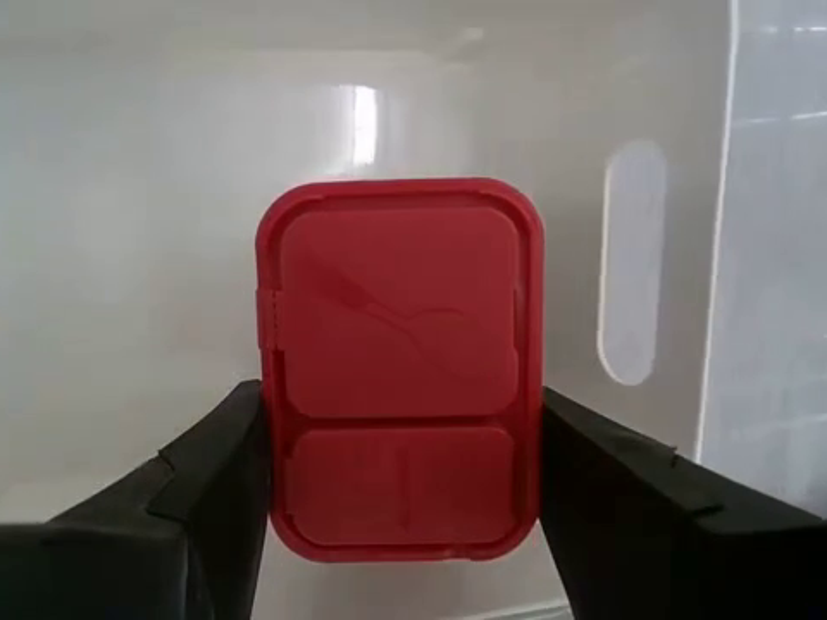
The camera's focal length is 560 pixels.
Prompt: Would you mind estimating how wide the red spice box seen at (402, 369) is?
Response: 0.045 m

Prompt: How far does the camera sit from the red spice box seen at (402, 369)?
Response: 0.089 m

